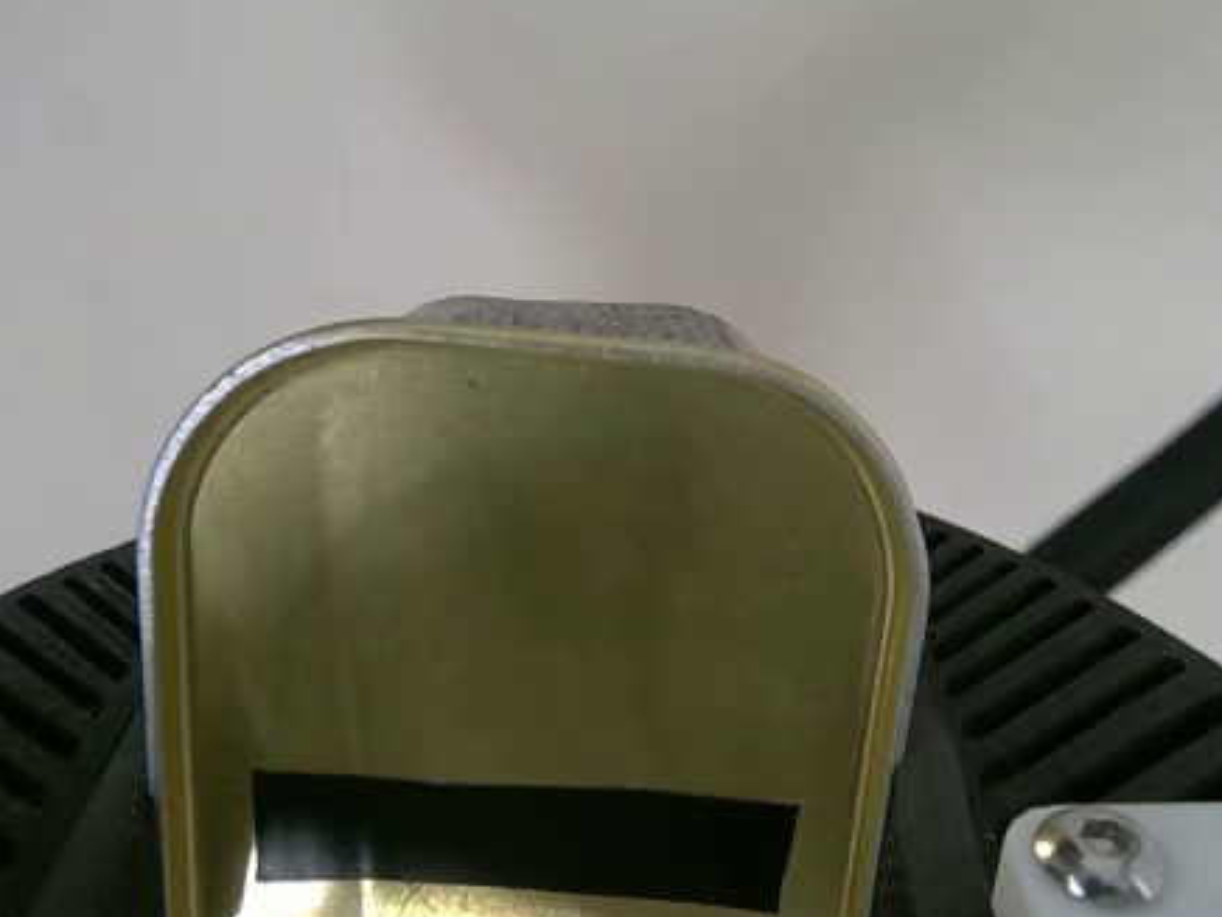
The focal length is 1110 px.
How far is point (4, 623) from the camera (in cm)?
8.9
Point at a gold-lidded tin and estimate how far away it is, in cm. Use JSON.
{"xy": [461, 565], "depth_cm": 8.0}
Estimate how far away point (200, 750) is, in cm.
8.1
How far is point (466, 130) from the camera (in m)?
0.212
